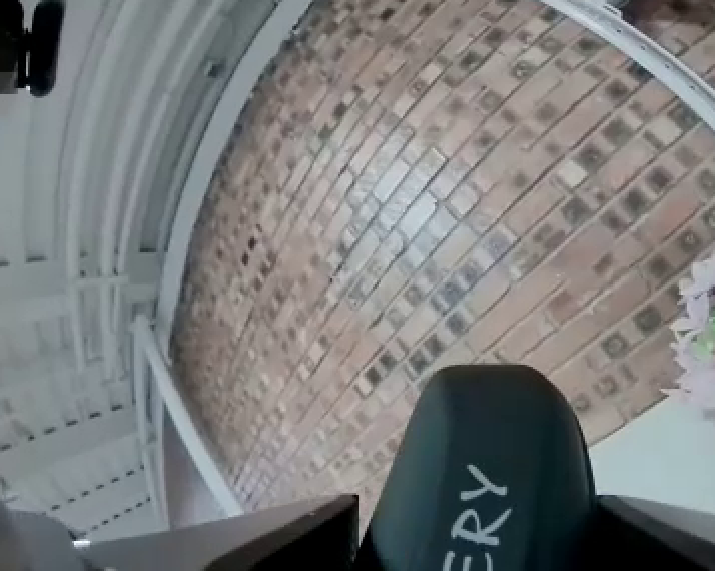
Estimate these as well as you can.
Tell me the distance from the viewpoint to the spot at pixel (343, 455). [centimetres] That's 90.2 cm.
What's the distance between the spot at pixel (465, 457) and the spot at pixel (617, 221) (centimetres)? Roughly 55.2 cm.
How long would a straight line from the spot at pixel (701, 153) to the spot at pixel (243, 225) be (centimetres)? My estimate is 133.5 cm.
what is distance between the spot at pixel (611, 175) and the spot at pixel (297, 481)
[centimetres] Straight line: 141.7 cm.
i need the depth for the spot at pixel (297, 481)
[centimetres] 111.5 cm or so.
